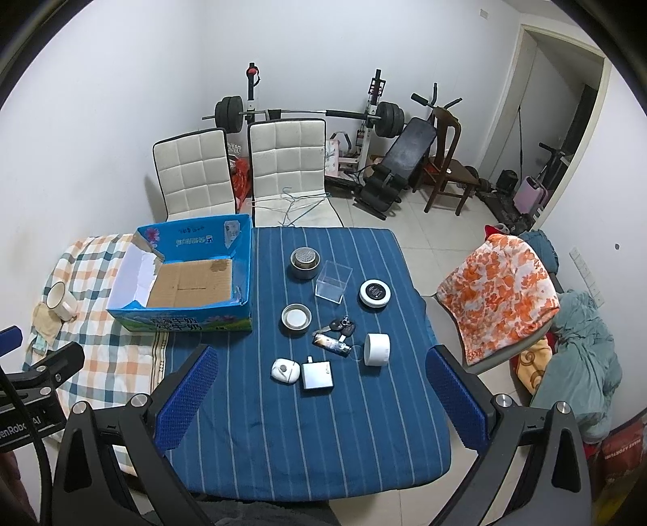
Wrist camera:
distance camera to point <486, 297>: 31.7 inches
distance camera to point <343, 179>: 80.7 inches
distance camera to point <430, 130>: 68.1 inches
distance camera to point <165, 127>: 45.4 inches
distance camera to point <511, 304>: 27.5 inches
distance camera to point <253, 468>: 13.5 inches
